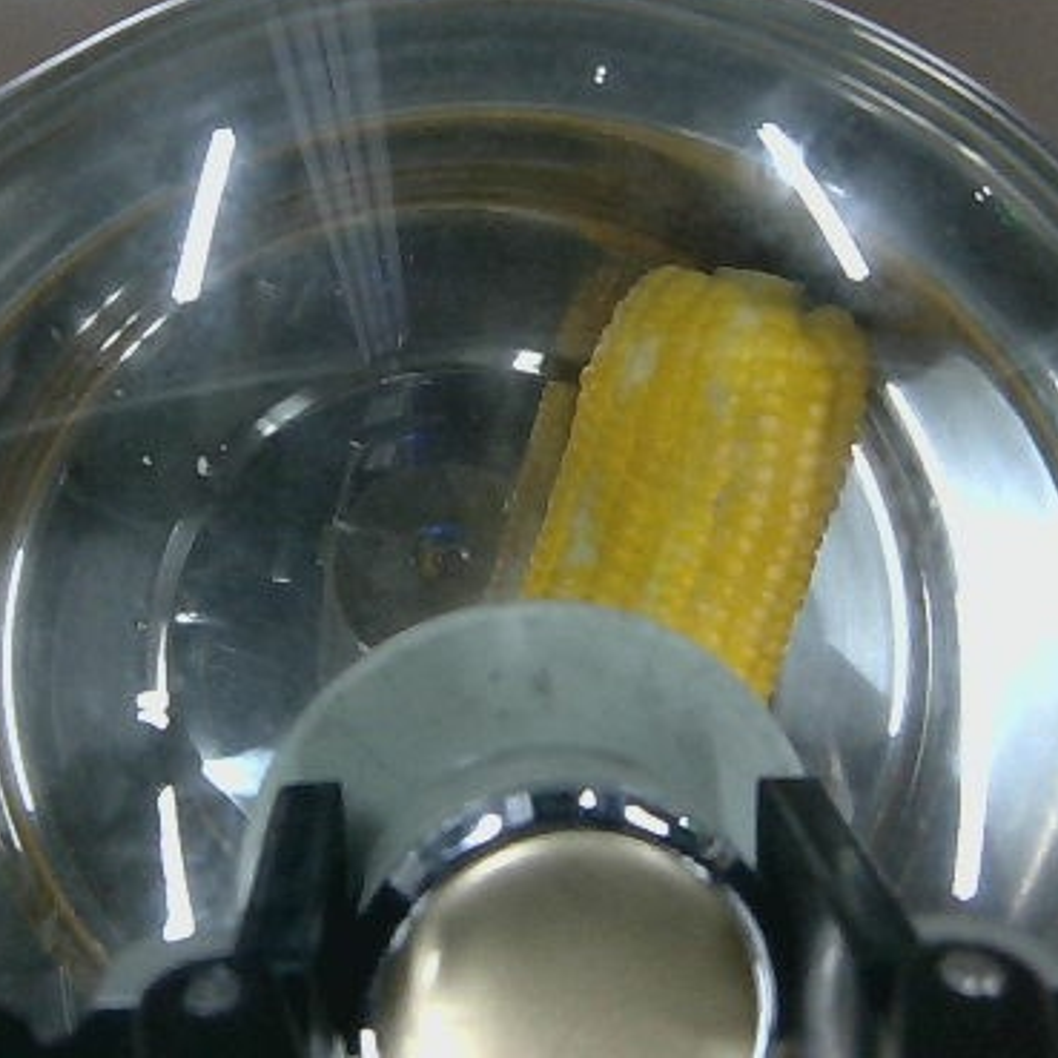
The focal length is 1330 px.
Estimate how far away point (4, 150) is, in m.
0.18
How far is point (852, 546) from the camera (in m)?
0.29
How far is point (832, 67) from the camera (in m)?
0.19
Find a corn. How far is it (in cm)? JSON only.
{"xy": [718, 411], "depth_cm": 23.3}
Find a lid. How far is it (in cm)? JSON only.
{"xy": [139, 414], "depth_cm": 26.6}
